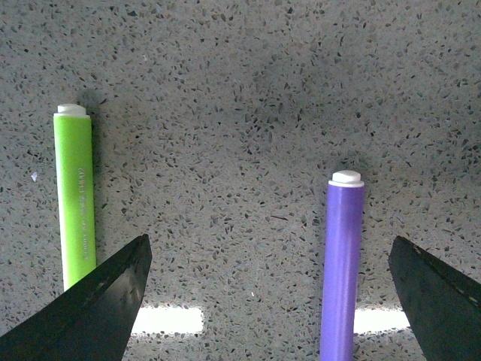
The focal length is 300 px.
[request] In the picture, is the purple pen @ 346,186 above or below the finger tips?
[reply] above
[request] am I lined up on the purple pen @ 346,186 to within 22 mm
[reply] no
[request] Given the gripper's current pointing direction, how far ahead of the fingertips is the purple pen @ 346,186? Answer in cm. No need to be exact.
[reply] 3 cm
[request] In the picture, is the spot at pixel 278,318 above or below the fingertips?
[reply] below
